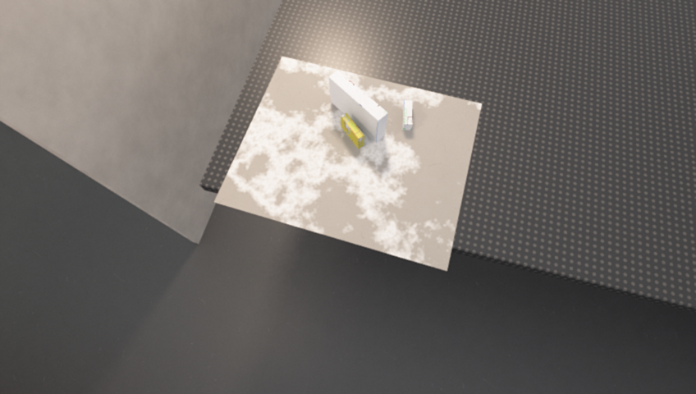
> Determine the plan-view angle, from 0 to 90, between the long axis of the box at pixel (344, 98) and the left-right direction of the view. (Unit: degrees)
47 deg
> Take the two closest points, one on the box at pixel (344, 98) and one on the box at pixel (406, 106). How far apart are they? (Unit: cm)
3.6 centimetres
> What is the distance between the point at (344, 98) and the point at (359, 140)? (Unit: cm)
8.1 centimetres
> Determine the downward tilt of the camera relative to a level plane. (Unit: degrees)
68 deg
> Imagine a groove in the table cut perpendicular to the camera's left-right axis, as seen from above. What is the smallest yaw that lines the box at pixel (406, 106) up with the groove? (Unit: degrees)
6 deg
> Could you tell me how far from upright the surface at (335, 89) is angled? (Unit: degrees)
0 deg
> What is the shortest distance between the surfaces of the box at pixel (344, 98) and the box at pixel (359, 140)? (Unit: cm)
1.1 centimetres
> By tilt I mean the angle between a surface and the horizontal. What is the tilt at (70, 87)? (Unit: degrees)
90 deg
